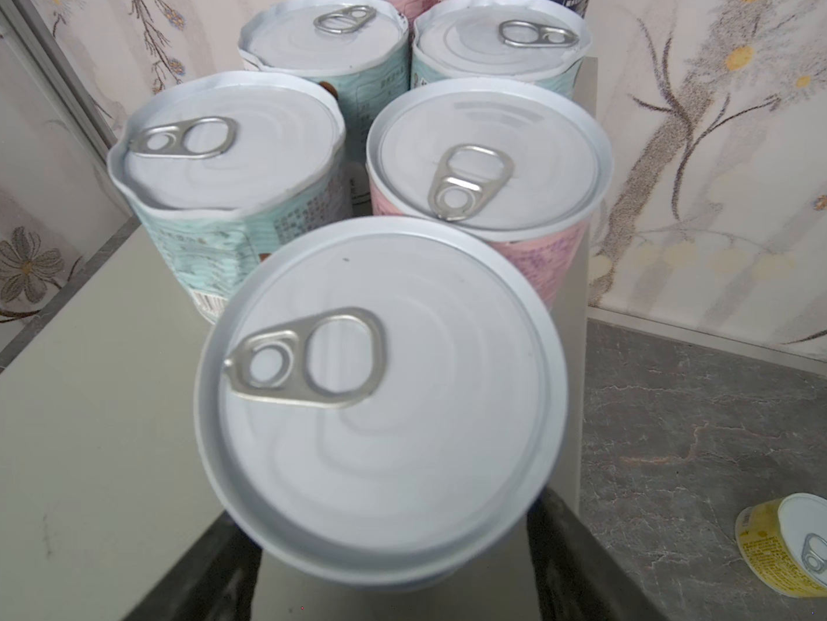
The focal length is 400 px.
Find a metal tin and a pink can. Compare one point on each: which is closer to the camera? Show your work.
Metal tin: pixel (377, 483), depth ≈ 7.3 cm
Pink can: pixel (490, 157), depth ≈ 12.7 cm
Comparison: 7.3 < 12.7
Answer: metal tin
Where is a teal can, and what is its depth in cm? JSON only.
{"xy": [330, 38], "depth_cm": 17.3}
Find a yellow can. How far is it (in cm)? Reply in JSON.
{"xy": [808, 551], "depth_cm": 35.6}
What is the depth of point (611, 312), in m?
0.594
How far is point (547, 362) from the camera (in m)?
0.083
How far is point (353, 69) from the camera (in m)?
0.153
